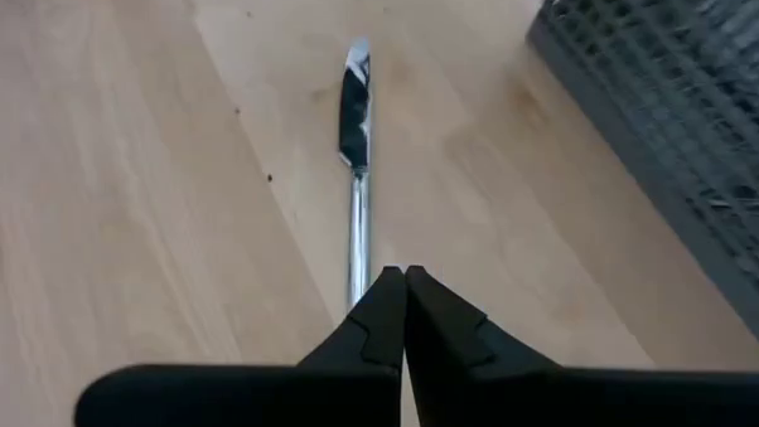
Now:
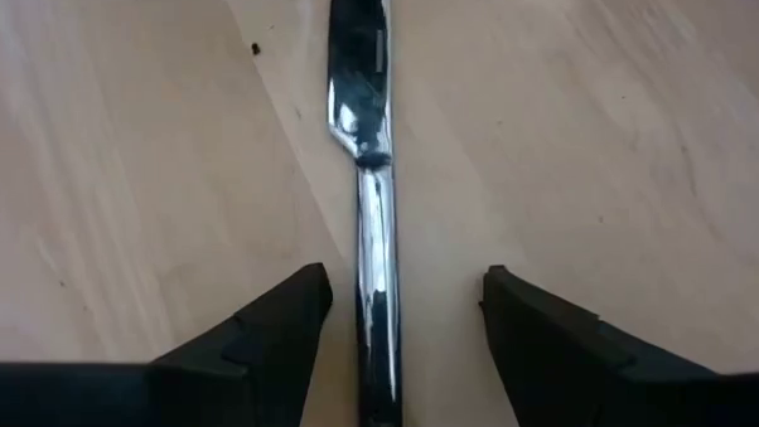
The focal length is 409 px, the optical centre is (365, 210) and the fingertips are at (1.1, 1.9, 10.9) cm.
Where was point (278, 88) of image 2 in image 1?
[283, 199]
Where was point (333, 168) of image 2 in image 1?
[321, 248]
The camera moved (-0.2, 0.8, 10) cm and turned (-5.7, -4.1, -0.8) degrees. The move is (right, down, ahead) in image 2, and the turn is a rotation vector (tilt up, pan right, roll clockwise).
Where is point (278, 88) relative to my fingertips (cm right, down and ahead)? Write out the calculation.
Match in image 1: (283, 199)
Lens distortion: small
With the camera's turn undone = (283, 199) rotated by (5.7, 4.1, 0.8) degrees = (313, 157)
Shift in y = 157 - 88 = 69 px
Pixels from centre = 157 - 210 = -53 px
Depth = (focal length * move down - pixels from centre * move ahead) / shift = (409 * 0.8 - (-53) * 10) / 69 = (327.2 - (-530)) / 69 = 857.2 / 69 = 12.4 cm
Right of the camera = (x - centre x) * depth / focal length = (278 - 365) * 12.4 / 409 = -2.6 cm
Down from the camera = (y - centre y) * depth / focal length = (88 - 210) * 12.4 / 409 = -3.7 cm
Offset = (right, down, depth) - fingertips = (-2.6, -3.7, 12.4) - (1.1, 1.9, 10.9) = (-3.7, -5.6, 1.5) cm
Between the fingers? no
